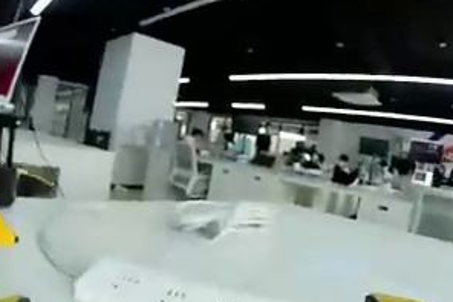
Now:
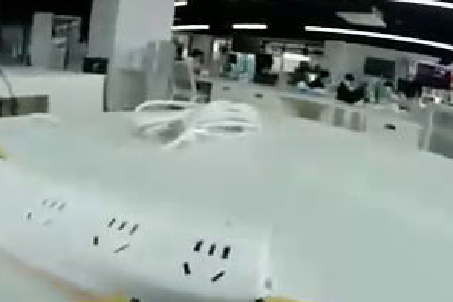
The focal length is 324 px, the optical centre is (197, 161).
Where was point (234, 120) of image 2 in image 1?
[256, 219]
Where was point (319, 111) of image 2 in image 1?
[313, 193]
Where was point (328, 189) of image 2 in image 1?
[333, 276]
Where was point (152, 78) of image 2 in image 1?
[154, 157]
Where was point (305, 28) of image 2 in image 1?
[302, 108]
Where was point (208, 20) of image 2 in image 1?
[209, 98]
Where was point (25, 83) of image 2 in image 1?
[37, 152]
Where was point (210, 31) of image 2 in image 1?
[209, 109]
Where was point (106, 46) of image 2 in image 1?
[109, 119]
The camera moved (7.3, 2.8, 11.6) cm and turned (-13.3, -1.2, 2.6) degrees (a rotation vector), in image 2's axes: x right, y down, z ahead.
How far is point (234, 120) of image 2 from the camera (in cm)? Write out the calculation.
Match in image 1: (256, 219)
Lens distortion: small
Without the rotation = (256, 219) rotated by (13.3, 1.2, -2.6) degrees = (263, 140)
Shift in x = 263 - 234 = 29 px
Pixels from centre = 263 - 197 = 66 px
Depth = (focal length * move right - pixels from centre * move ahead) / shift = (324 * 7.3 - 66 * 11.6) / 29 = (2365.2 - 765.6) / 29 = 1599.6 / 29 = 55.2 cm
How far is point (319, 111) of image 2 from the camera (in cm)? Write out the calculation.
Match in image 1: (313, 193)
Lens distortion: too large to triangulate
Estimated depth ~ 249.1 cm
